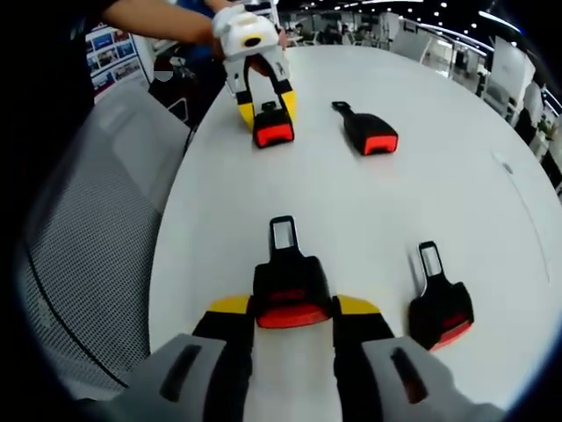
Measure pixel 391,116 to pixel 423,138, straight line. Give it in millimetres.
71
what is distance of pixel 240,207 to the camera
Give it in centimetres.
18.3
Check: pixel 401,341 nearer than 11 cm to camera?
Yes.
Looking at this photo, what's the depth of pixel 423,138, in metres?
0.209
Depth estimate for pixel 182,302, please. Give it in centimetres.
13.5
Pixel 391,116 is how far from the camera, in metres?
0.248
